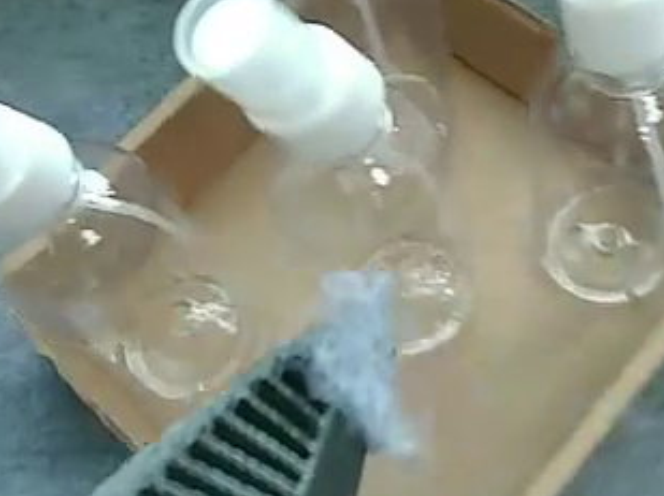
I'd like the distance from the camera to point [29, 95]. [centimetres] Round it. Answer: 35
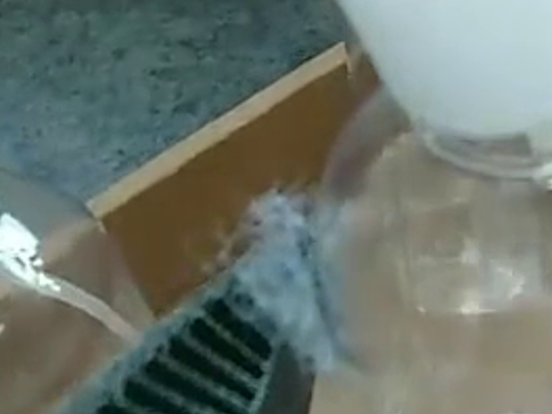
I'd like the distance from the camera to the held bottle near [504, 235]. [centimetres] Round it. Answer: 9
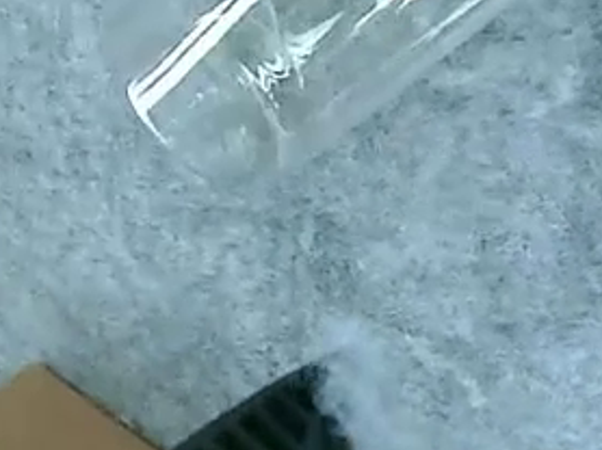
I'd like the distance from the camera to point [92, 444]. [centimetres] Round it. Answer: 22
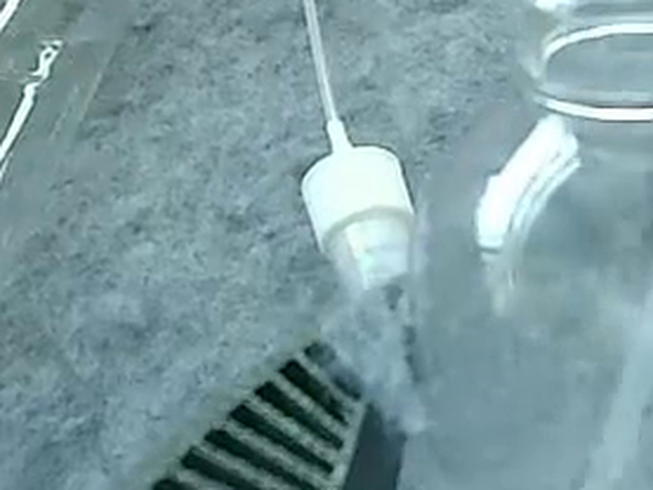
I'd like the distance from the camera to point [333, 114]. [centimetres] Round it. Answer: 27
